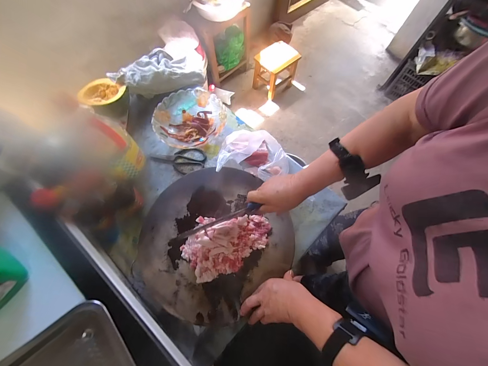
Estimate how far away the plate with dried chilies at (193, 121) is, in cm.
70.4
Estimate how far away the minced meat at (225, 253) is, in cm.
51.6
